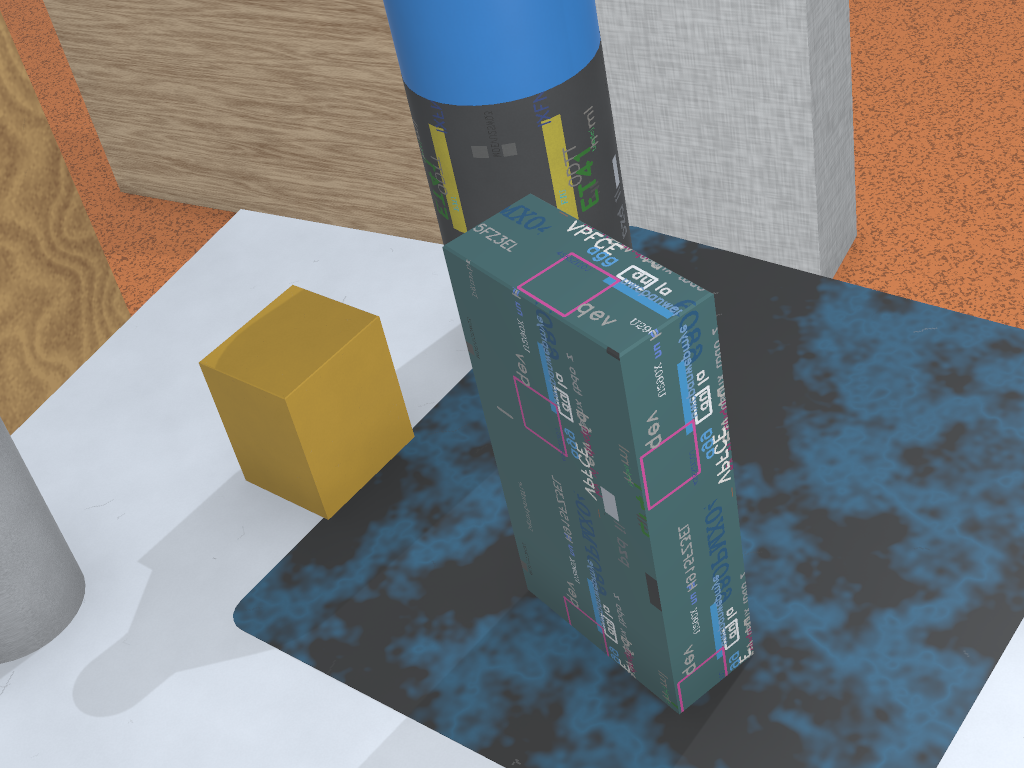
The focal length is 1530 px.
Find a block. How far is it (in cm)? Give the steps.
Location: (309, 399)
Endpoints: (248, 321), (374, 473)
Apparent size = sqrt((374 - 248)^2 + (473 - 321)^2) = 197 px
Physical size: about 9.0 cm
Depth = focal length * physical size / apparent size = 1530 * 9.0 / 197 = 69.9 cm
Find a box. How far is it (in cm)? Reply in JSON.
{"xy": [609, 441], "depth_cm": 49.6}
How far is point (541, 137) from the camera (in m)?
0.643
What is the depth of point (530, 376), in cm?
51.8
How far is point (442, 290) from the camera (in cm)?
80.3
